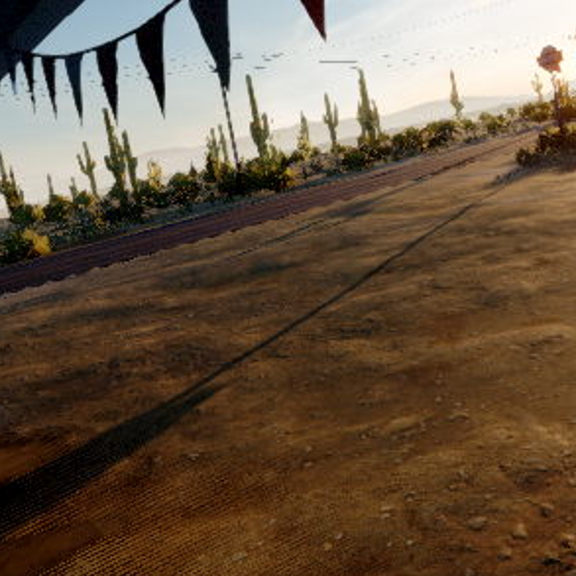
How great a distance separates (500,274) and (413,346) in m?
3.02

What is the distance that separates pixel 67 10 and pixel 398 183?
2303cm

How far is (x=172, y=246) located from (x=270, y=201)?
34.9 feet

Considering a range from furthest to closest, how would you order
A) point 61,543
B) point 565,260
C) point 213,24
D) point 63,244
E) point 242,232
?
point 63,244
point 242,232
point 565,260
point 61,543
point 213,24

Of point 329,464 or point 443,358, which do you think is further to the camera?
point 443,358

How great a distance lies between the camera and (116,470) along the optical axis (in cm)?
749

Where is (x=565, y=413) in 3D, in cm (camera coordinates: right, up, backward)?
(264, -118, -595)

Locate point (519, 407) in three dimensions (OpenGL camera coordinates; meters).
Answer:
(2.32, -1.17, -6.30)

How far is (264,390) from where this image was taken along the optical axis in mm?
8492

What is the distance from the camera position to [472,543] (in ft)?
15.3

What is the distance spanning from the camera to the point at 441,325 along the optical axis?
9.10 meters

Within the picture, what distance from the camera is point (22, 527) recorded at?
6.88 metres

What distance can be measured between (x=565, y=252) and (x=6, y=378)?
9.65 meters

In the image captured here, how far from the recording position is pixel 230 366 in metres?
9.65

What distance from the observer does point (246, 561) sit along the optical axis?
5.28 meters

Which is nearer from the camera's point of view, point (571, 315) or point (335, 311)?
point (571, 315)

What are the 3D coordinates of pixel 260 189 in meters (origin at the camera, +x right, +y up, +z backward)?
(-1.48, 5.97, -37.94)

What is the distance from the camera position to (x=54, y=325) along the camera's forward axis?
46.9ft

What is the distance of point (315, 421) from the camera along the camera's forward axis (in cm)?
731

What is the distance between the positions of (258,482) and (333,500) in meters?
0.92

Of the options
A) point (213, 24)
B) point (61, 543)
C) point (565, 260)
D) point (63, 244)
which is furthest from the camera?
point (63, 244)

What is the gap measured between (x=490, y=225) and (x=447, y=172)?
47.1ft

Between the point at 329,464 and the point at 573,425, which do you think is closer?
the point at 573,425
